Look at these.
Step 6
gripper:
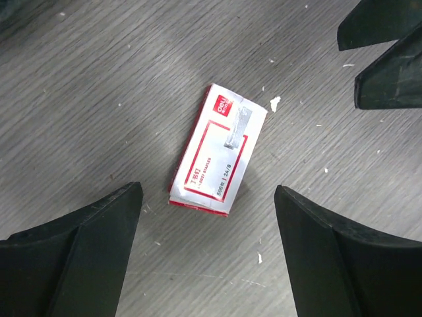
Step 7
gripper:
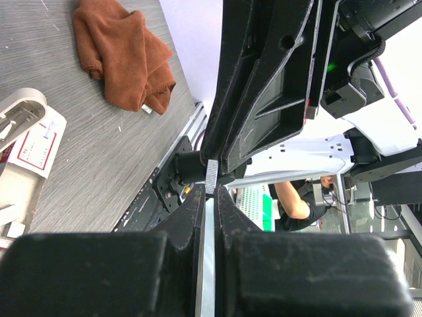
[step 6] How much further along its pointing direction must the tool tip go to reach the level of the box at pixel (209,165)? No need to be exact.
0.01 m.
